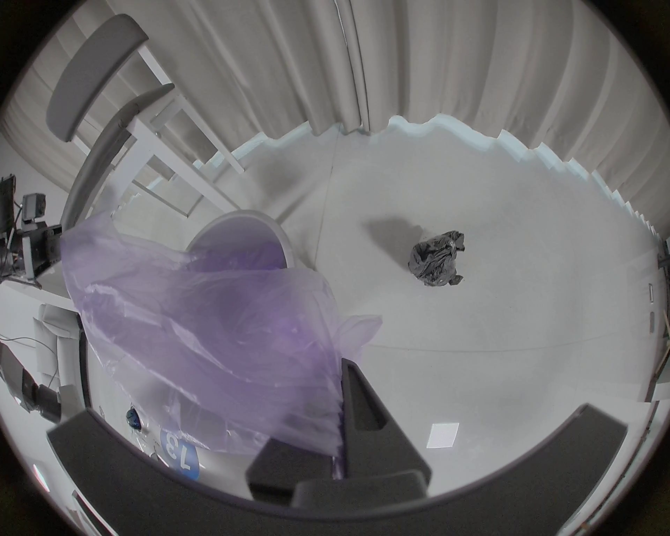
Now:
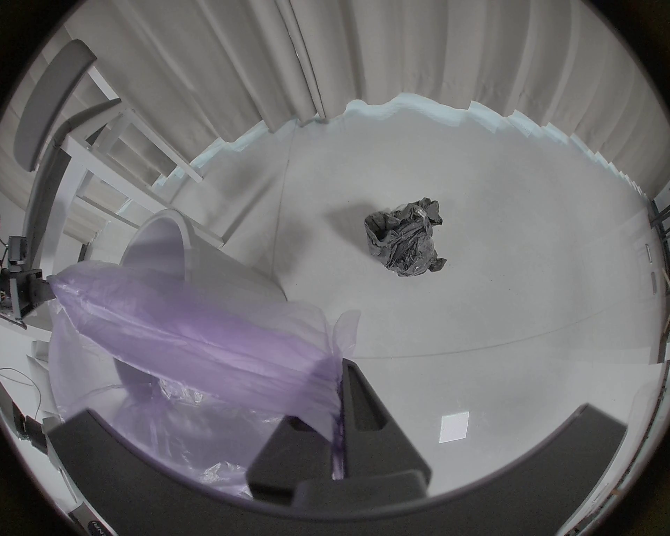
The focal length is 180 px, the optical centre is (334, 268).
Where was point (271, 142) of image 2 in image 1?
[313, 144]
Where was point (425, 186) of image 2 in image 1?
[451, 208]
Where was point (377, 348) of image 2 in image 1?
[398, 341]
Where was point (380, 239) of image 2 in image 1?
[423, 260]
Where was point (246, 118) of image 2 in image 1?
[292, 118]
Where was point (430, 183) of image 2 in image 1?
[456, 205]
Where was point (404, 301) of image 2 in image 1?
[424, 305]
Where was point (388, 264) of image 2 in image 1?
[419, 275]
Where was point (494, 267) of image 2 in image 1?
[501, 286]
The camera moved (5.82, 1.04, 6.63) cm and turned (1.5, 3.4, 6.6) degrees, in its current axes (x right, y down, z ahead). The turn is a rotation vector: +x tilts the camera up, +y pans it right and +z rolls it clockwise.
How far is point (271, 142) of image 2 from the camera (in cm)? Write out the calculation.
Same point in image 1: (313, 144)
Lens distortion: too large to triangulate
Depth ≈ 52.6 cm
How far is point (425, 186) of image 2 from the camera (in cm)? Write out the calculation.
Same point in image 1: (451, 208)
Lens distortion: too large to triangulate
Depth ≈ 35.9 cm
